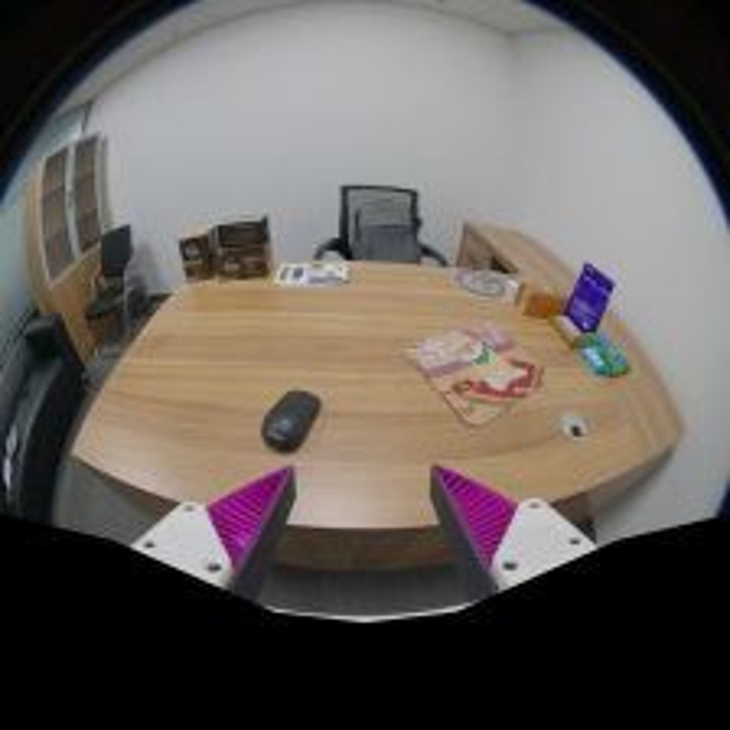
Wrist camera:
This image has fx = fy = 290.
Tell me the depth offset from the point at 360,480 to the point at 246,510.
-24.2 cm

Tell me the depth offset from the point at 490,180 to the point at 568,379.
-99.3 cm

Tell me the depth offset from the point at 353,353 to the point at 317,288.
17.7 cm

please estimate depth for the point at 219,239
64.6 cm

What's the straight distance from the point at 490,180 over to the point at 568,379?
167.1 cm

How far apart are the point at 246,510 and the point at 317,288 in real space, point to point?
65.6 cm

